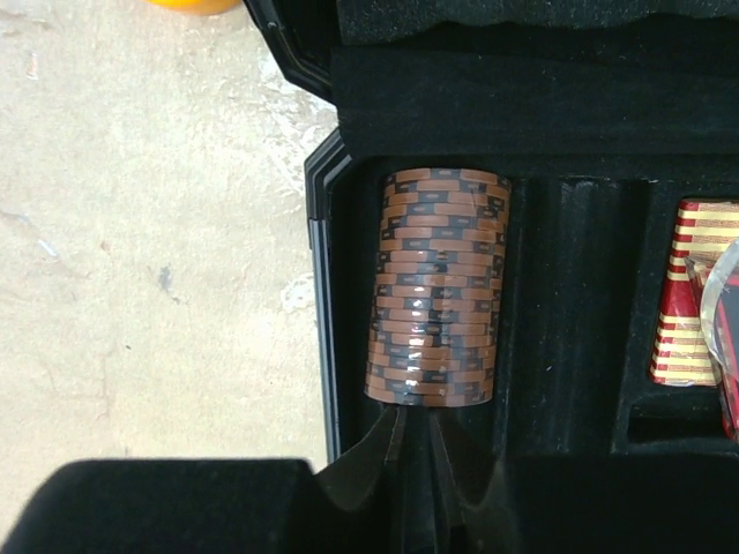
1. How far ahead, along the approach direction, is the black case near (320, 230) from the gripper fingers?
Looks like 3.5 centimetres.
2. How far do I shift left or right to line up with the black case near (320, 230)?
Best guess: 2.8 centimetres to the left.
